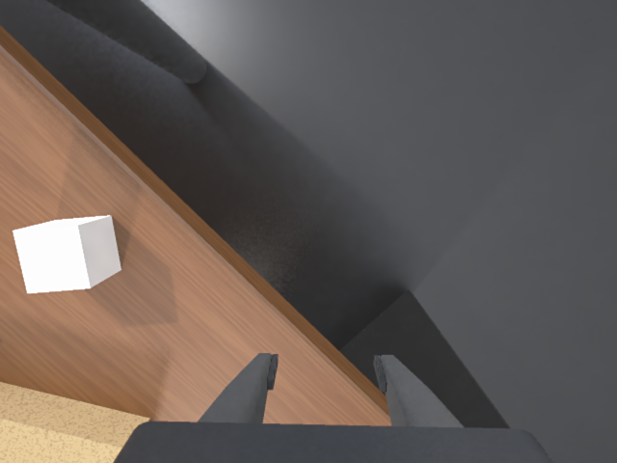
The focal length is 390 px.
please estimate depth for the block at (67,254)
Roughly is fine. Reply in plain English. The distance between the lens and the block at (67,254) is 0.20 m.
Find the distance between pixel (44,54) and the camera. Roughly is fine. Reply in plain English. The distance between the lens and pixel (44,54) is 1.11 m.
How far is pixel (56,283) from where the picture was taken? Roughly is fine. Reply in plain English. The z-distance from the camera to pixel (56,283) is 0.21 m.
